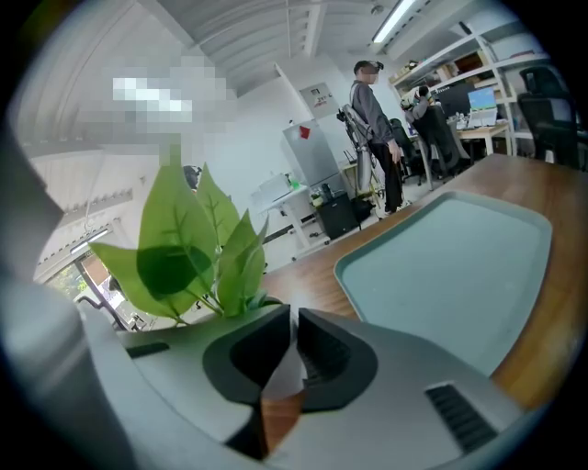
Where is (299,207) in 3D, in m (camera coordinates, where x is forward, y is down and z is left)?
(2.571, -0.495, -0.121)

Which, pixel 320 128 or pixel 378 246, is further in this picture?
pixel 320 128

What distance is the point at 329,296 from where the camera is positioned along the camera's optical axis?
21.6 centimetres

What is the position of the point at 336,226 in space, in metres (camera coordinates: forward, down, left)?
(1.673, -0.087, -0.535)

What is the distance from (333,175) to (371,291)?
1.974 m

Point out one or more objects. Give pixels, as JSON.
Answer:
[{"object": "tray", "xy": [450, 266]}, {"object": "leaves", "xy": [183, 247]}]

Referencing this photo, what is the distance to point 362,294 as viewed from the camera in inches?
7.09

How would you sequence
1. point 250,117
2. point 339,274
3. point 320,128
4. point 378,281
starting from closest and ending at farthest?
point 378,281, point 339,274, point 320,128, point 250,117

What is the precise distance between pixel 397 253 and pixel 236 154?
2737mm

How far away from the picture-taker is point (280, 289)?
0.291 metres

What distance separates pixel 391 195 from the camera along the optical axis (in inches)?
52.61

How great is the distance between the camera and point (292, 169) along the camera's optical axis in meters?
2.217

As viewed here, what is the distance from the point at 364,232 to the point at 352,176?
82.60 inches

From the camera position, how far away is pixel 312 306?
0.213 metres

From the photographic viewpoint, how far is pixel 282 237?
2.726 meters

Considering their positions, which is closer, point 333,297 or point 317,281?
point 333,297

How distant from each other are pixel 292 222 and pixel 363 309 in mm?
1479

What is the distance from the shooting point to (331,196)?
5.158 feet
